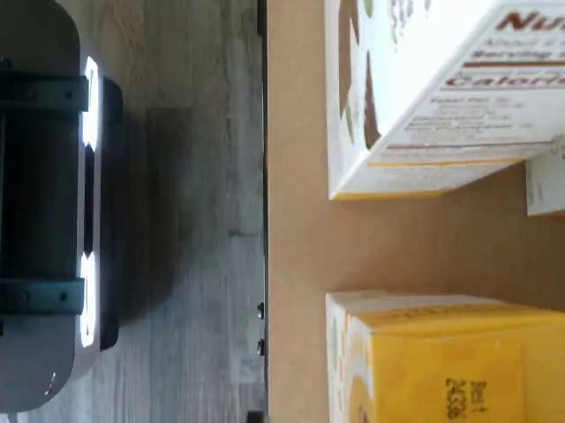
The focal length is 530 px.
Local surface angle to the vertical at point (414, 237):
90°
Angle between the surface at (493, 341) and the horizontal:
8°
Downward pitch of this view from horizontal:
85°
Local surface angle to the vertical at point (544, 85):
1°
